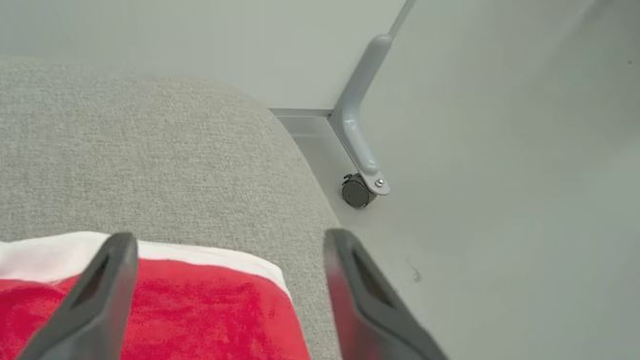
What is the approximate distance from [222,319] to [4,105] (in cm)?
20.1

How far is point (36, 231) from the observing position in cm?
21.1

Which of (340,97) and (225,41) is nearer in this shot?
(225,41)

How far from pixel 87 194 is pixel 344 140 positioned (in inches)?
29.29

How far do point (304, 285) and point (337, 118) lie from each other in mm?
712

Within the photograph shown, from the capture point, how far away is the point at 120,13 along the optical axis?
617 millimetres

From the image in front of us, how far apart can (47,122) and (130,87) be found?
8.0 cm

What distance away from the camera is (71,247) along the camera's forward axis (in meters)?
0.17

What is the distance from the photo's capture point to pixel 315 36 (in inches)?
32.08

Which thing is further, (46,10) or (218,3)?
(218,3)

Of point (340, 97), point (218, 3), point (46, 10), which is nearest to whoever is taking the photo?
point (46, 10)

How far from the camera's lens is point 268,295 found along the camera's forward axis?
0.679 feet

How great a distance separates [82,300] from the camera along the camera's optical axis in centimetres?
8.2

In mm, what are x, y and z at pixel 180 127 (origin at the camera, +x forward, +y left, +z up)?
(327, 99, 38)

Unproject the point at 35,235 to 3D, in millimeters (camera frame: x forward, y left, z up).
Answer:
(209, 140, -27)

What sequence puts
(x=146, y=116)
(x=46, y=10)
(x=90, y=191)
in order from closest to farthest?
(x=90, y=191) < (x=146, y=116) < (x=46, y=10)

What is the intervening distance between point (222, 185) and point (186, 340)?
13.7 cm

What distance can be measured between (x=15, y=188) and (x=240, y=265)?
12.9 cm

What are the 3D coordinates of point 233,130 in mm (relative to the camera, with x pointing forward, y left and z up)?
(360, 66, 38)

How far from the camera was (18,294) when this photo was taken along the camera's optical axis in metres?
0.15

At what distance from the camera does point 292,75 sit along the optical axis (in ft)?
2.80

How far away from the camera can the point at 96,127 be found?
28.6 cm

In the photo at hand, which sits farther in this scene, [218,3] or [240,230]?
[218,3]
